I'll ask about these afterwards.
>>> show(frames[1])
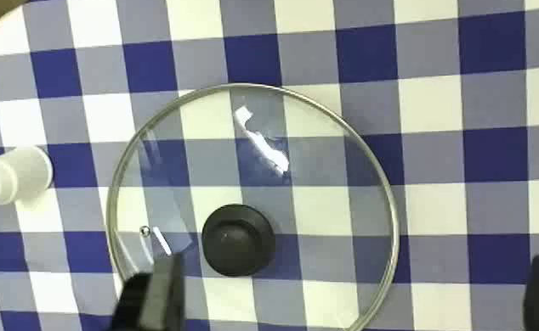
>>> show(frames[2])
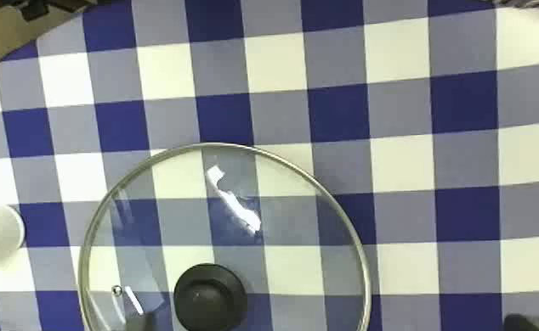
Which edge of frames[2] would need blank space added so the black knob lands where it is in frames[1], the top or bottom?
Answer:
bottom
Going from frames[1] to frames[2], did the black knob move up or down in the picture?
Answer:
down
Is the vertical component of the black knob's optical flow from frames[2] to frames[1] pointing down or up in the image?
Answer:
up
